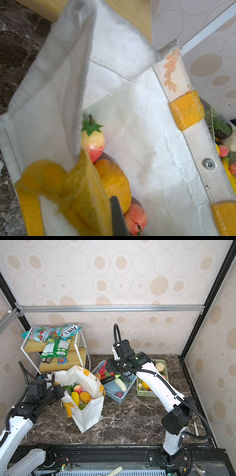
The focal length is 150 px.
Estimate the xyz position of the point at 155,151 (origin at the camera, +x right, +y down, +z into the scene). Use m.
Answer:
(0.057, 0.049, 0.229)

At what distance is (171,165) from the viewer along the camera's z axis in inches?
8.97

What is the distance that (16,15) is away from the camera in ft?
1.008

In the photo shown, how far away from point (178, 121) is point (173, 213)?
0.144 metres

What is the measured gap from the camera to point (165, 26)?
0.493m

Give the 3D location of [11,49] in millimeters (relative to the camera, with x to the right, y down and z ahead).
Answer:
(-216, -129, 279)

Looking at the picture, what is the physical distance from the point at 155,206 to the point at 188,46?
230 mm

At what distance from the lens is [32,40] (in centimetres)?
31.1

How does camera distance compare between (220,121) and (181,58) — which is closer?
(181,58)

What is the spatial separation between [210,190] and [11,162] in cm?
28.8

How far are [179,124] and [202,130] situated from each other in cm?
2.7

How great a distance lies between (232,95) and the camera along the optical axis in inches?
27.92

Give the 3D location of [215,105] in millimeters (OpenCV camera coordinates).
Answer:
(483, -60, 781)

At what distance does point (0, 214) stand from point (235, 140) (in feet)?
2.315

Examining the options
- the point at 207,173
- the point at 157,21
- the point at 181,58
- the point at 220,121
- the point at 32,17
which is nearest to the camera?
the point at 181,58

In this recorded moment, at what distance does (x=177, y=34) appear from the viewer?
0.509m

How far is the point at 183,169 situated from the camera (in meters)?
0.221

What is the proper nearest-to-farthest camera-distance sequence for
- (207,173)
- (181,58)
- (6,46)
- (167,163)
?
(181,58)
(207,173)
(167,163)
(6,46)

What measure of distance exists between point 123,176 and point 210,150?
130 mm

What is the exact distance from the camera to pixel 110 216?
7.1 centimetres

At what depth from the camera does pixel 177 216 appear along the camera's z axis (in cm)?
23.2

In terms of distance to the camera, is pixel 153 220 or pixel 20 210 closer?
pixel 20 210

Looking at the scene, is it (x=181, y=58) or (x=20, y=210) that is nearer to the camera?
(x=181, y=58)
